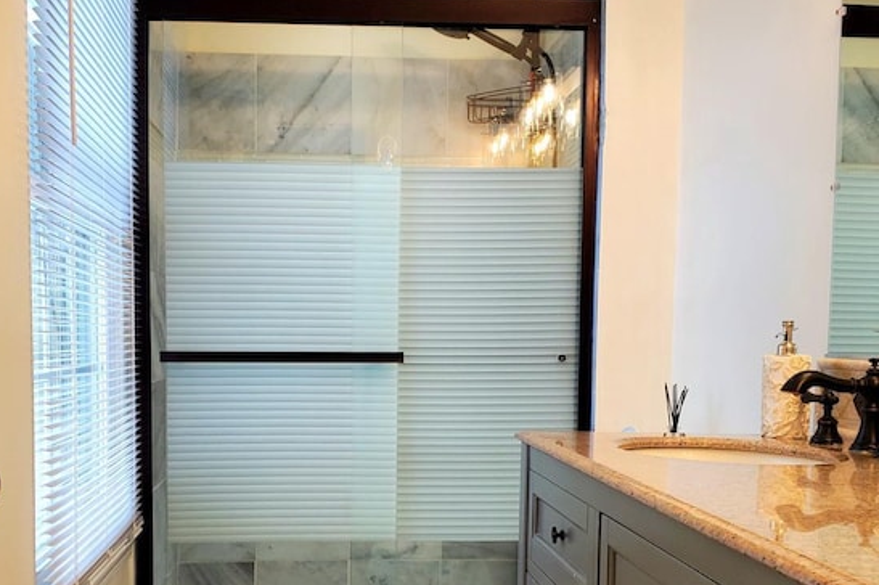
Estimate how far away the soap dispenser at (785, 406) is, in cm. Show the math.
Endpoints: (785, 319), (785, 442)
Real size ~ 23.9 cm
Size in the image = 442 - 319 = 123 px
Focal length ~ 890 px
Depth = focal length * real size / size in the image = 890 * 23.9 / 123 = 172.9 cm
